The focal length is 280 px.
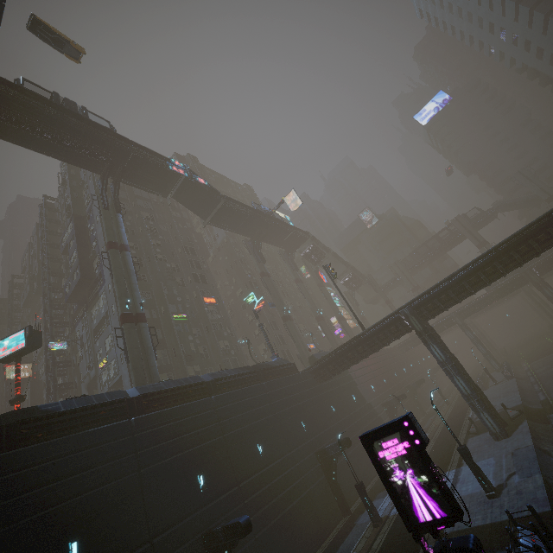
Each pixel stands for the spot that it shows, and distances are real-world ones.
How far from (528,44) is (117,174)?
3036 inches

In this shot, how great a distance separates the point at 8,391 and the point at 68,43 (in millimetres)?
55628

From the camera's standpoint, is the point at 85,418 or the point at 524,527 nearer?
the point at 524,527

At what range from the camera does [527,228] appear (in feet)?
71.8

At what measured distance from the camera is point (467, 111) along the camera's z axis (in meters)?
78.2

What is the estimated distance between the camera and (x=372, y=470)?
2886 centimetres

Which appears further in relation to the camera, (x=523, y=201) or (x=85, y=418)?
(x=523, y=201)

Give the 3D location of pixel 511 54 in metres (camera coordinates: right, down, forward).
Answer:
(49.23, -46.52, 57.81)

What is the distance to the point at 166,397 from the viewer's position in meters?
19.4

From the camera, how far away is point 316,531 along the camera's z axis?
20.3 metres

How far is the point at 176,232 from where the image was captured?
157 ft

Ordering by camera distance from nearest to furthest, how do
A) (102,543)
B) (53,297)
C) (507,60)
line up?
(102,543)
(53,297)
(507,60)

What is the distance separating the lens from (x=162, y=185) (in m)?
38.0

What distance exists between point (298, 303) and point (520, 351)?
2209 inches

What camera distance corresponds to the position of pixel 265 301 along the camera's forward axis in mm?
53500

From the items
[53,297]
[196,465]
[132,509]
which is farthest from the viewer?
[53,297]

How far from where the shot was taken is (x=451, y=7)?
62469 mm

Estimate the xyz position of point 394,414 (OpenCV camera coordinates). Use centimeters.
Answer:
(1596, 1864, 3741)

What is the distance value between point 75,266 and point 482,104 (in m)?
103

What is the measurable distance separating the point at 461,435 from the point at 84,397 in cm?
3225

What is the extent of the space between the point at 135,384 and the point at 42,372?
38.0 meters

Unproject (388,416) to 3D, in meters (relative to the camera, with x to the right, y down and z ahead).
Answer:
(15.43, 19.36, 38.12)

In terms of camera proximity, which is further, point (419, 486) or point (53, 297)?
point (53, 297)
